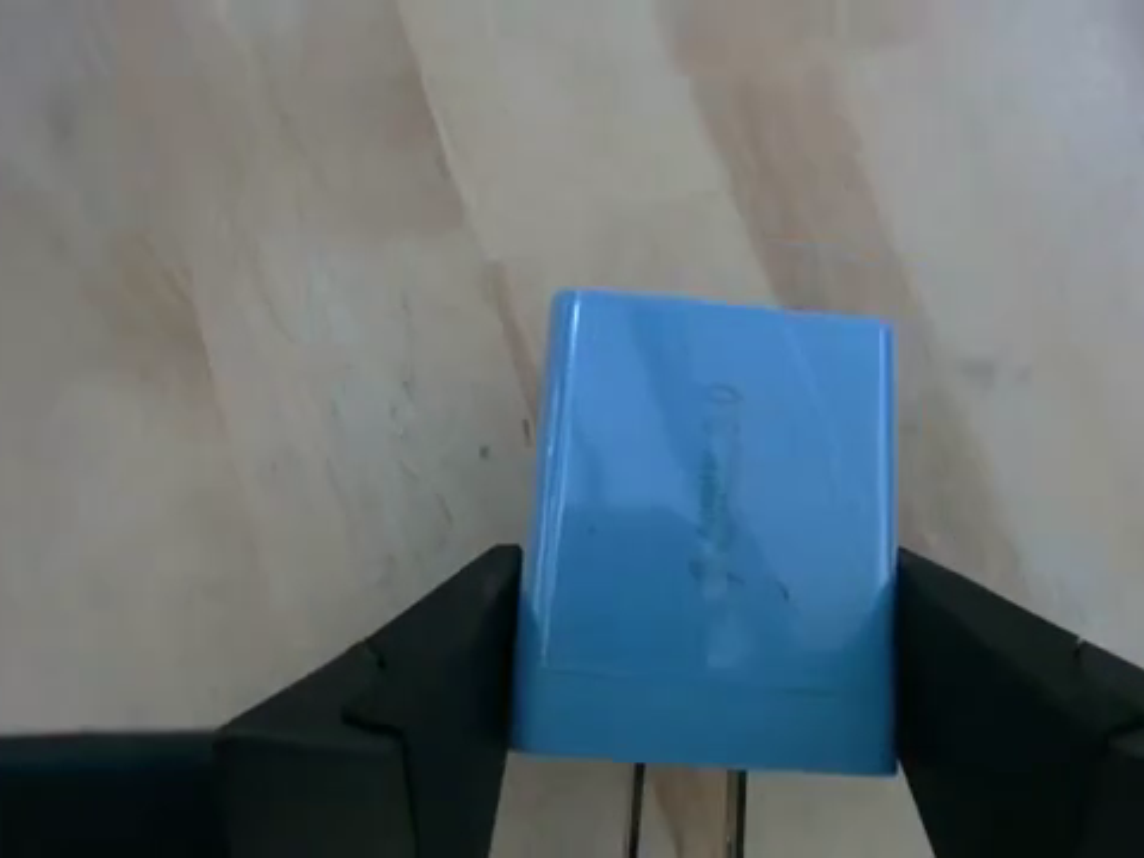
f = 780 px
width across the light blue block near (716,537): 4.3 cm
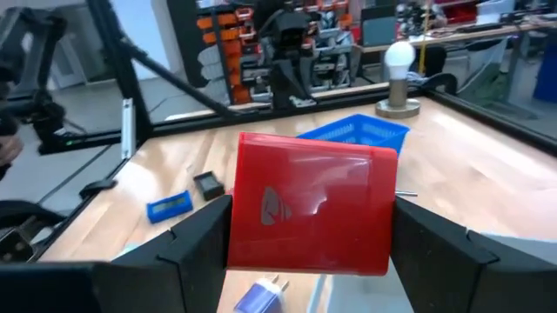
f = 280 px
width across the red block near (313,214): 5.2 cm
